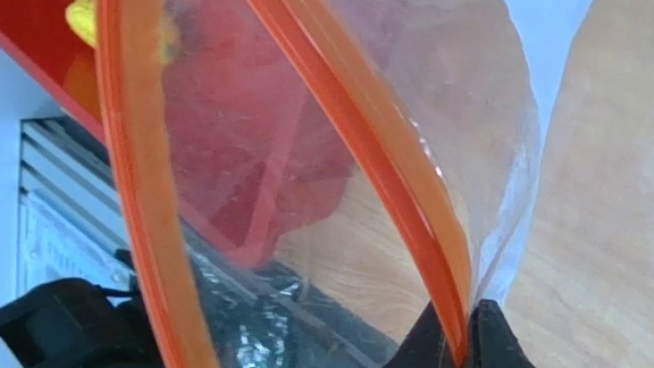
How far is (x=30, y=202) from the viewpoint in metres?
0.805

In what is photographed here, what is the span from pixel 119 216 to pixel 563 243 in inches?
17.17

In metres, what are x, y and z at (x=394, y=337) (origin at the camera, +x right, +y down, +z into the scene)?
(0.045, 0.101, 0.475)

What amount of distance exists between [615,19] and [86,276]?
0.572 meters

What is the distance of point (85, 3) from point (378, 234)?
0.914 ft

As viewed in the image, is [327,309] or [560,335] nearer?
[560,335]

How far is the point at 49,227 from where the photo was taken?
787 millimetres

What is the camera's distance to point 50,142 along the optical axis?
0.758 metres

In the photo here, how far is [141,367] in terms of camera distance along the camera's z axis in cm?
51.6

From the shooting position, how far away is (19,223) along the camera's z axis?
32.67 inches

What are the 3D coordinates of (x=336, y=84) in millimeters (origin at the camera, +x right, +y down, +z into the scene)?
(1, -10, 77)

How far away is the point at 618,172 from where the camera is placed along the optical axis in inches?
13.60

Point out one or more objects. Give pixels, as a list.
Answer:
- zipper (128, 23)

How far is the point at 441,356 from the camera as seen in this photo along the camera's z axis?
107 millimetres

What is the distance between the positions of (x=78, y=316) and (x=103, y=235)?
208mm

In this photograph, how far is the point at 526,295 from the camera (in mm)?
395
